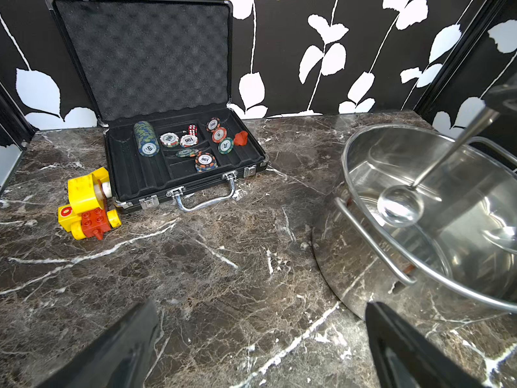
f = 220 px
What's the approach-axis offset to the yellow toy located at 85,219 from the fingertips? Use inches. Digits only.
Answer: 8.4
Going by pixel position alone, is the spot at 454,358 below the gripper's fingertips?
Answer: yes
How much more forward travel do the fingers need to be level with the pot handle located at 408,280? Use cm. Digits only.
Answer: 8.9
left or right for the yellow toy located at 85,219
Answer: left
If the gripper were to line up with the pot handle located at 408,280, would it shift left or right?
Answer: right
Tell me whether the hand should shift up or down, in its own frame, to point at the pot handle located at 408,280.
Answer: down
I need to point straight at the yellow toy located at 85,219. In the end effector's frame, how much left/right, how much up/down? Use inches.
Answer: 10.5 left, 4.0 down
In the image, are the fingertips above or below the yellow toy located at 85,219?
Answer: below
